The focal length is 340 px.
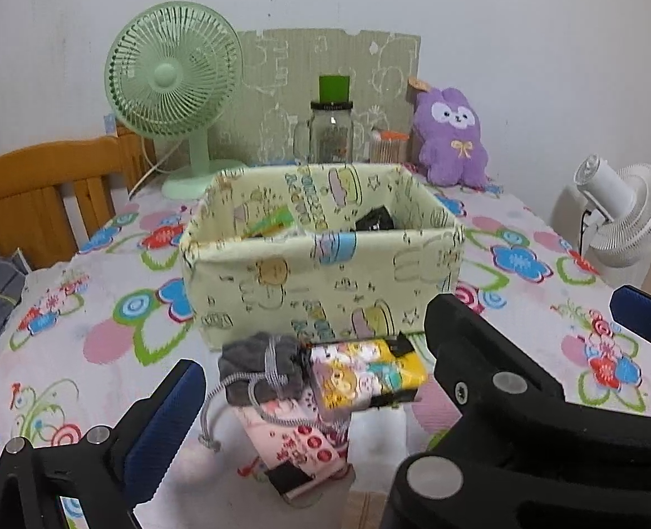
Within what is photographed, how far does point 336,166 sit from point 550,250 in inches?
12.06

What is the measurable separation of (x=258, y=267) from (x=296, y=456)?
0.381 feet

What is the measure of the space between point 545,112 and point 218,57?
71.7cm

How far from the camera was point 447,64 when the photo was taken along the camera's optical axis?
1.923 feet

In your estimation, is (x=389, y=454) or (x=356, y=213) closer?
(x=389, y=454)

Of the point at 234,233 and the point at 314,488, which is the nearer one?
the point at 314,488

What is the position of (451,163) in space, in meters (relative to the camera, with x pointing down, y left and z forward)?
(-0.178, -0.219, 0.553)

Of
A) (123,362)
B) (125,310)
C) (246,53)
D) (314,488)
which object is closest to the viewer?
(314,488)

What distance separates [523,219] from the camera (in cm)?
46.9

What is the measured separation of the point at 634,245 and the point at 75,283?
0.99 m

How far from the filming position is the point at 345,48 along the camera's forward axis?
0.57 m

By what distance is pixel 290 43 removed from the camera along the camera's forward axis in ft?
1.83

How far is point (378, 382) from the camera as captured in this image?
0.674ft

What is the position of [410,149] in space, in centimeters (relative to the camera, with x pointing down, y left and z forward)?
(-24.3, -17.8, 67.9)

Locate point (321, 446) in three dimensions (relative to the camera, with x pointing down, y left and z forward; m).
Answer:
(0.107, 0.004, 0.181)

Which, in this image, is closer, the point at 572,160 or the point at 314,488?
the point at 314,488

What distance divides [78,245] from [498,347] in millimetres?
970

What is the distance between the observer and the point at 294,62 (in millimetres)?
580

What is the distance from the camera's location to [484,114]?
0.64 meters

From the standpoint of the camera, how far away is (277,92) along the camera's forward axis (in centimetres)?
61.1

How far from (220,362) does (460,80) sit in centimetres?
69.5

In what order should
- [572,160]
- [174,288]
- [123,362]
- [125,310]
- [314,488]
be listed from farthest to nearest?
[572,160] → [174,288] → [125,310] → [123,362] → [314,488]

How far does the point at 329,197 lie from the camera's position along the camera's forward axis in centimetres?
34.5
